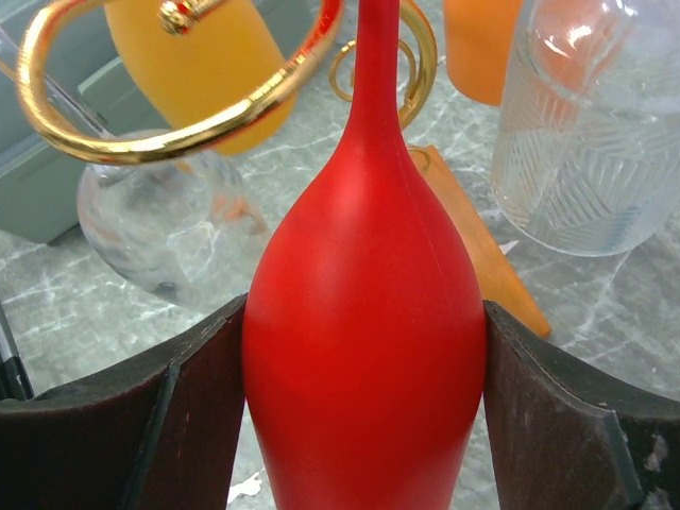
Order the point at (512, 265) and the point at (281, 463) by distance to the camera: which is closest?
The point at (281, 463).
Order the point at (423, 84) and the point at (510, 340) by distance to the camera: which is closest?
The point at (510, 340).
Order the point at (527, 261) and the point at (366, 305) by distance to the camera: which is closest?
The point at (366, 305).
